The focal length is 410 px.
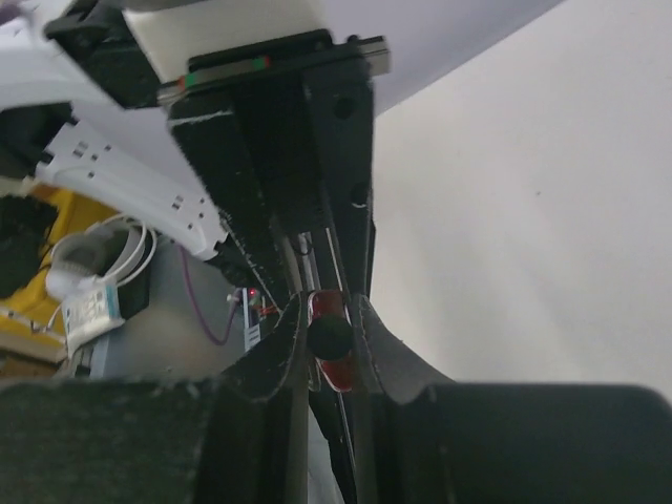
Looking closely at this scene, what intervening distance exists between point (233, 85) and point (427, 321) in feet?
1.265

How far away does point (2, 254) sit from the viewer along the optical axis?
166.9 cm

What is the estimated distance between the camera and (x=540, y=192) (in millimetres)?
472

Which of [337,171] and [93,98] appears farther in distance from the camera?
[93,98]

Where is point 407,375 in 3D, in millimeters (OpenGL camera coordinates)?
(14, -23, -79)

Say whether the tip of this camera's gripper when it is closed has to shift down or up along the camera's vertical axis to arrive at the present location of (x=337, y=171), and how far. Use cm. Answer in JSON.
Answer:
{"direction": "up", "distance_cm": 4.8}

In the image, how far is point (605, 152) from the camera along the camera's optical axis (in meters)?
0.455

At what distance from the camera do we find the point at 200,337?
0.651m

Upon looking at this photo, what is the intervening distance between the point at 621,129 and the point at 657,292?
202mm

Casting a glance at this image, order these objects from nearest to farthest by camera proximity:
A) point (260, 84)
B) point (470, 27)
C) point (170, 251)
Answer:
point (260, 84) → point (470, 27) → point (170, 251)

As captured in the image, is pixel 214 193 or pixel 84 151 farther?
pixel 84 151

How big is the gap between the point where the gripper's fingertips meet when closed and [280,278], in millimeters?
26

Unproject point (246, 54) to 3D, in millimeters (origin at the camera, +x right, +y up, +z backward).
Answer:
(-30, 67, -135)

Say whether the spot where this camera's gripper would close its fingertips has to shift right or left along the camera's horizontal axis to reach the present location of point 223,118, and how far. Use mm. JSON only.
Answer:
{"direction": "left", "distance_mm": 34}

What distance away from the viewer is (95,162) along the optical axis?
0.412 meters

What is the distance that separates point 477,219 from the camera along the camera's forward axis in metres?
0.498

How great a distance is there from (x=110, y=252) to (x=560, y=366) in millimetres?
865

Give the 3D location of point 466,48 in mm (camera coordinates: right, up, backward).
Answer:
(231, 372, -724)

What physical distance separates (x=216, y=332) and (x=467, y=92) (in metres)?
0.532

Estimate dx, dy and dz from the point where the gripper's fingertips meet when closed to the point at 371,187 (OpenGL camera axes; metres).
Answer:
(0.014, 0.044, -0.003)

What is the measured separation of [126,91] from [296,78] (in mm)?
153

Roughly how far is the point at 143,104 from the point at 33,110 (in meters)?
0.216

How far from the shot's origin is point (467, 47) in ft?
2.370

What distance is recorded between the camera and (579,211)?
43.8 centimetres

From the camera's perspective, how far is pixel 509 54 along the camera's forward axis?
612 millimetres

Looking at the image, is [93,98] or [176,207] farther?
[176,207]

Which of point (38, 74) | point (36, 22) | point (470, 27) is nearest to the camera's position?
point (36, 22)
